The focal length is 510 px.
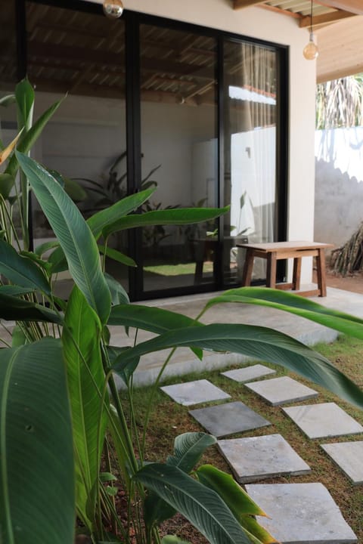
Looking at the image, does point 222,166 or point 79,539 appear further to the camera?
point 222,166

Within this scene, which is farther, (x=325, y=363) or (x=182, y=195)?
(x=182, y=195)

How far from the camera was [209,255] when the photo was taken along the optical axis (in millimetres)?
5105

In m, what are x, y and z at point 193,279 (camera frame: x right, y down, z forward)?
(0.12, 0.08, 5.03)

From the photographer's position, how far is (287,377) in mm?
3035

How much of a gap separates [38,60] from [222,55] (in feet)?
5.94

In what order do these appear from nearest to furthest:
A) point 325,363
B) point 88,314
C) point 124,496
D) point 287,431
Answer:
point 325,363 → point 88,314 → point 124,496 → point 287,431

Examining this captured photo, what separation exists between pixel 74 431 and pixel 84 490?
178 mm

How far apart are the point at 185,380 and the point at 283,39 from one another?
392 centimetres

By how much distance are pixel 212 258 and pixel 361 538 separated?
371 centimetres

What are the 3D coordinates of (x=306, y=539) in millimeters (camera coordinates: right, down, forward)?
(370, 792, 1505)

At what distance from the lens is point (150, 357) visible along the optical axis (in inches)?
125

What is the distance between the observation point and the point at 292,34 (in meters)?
5.32

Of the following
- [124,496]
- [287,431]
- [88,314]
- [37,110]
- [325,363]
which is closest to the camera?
[325,363]

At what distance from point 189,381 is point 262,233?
9.13ft

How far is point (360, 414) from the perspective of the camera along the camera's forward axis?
2.52 meters

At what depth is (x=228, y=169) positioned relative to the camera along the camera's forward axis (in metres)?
5.10

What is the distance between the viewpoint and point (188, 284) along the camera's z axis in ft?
16.4

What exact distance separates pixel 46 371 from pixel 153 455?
160 centimetres

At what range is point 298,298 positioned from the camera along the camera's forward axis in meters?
0.99

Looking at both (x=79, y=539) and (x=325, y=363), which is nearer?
(x=325, y=363)

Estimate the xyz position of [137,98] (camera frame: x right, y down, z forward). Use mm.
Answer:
(-386, -1516, 4449)

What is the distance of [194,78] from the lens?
4746mm
